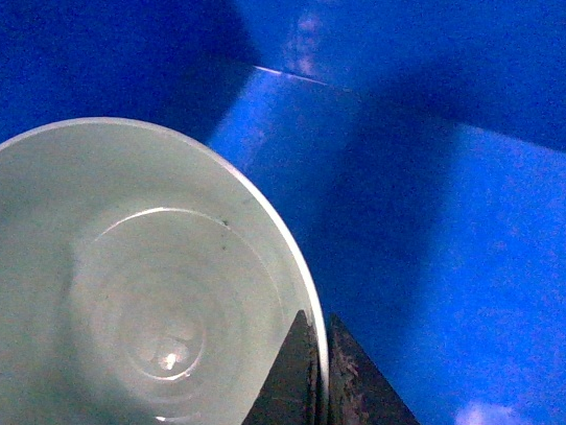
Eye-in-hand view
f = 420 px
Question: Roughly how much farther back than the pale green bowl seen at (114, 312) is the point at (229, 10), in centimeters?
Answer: Around 19cm, I think.

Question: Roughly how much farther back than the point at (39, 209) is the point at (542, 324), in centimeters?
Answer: Around 13cm, I think.

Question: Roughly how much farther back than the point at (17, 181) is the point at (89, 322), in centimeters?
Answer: Around 2cm, I think.

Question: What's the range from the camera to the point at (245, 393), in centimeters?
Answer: Roughly 12cm.

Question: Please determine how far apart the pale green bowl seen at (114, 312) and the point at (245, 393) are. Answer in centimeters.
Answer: I get 5cm.

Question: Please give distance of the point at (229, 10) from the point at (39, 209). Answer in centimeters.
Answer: Estimated: 26cm.

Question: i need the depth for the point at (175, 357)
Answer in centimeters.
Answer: Its depth is about 13cm.

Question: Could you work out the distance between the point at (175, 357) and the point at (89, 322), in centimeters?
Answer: ~3cm

